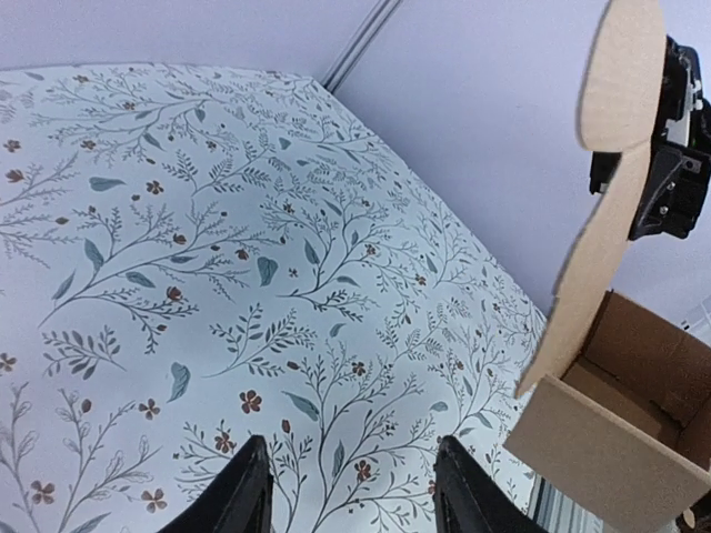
Robot, how far forward along the tool axis is the carton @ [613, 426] from your fingertips?
A: 4.2 centimetres B: 2.1 centimetres
B
up or down in the picture so the gripper points at the carton
A: up B: down
B
Would the gripper have to move left or right to meet the carton?
A: right B: left
A
